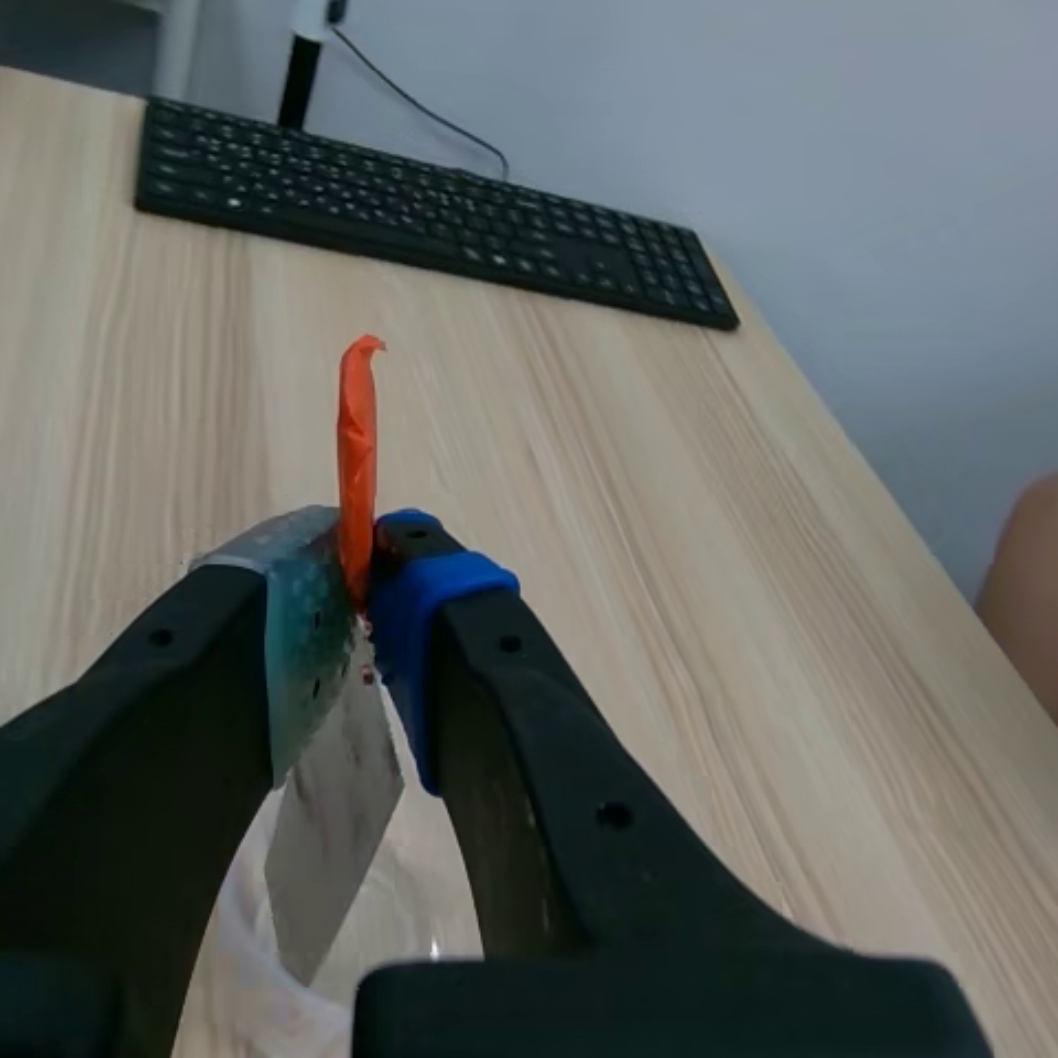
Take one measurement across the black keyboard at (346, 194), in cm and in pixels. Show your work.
Physical span ≈ 40.3 cm
Edges: (141, 153), (713, 269)
Span in pixels = √((713 - 141)² + (269 - 153)²) = 584 px
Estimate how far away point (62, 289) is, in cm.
41.7
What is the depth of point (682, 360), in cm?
56.8
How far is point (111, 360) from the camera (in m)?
0.395
